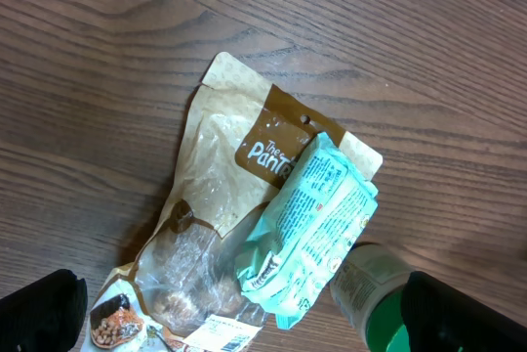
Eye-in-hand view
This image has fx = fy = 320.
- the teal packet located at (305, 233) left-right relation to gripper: Right
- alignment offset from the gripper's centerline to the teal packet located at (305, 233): 5.0 centimeters to the right and 5.7 centimeters down
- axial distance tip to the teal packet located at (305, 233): 10.5 centimeters
